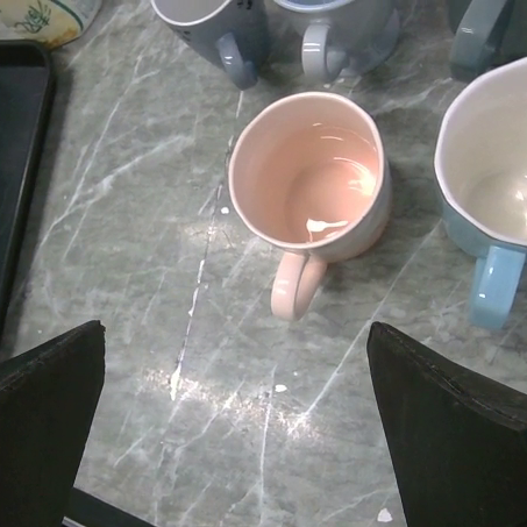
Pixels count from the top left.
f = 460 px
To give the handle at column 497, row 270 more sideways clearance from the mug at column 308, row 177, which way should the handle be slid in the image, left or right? Right.
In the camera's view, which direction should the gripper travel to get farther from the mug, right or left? Left.
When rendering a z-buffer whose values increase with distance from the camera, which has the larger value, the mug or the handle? The mug.
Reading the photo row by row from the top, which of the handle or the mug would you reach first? The mug.
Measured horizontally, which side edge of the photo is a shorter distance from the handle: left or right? Right.
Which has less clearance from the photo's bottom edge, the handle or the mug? The handle.
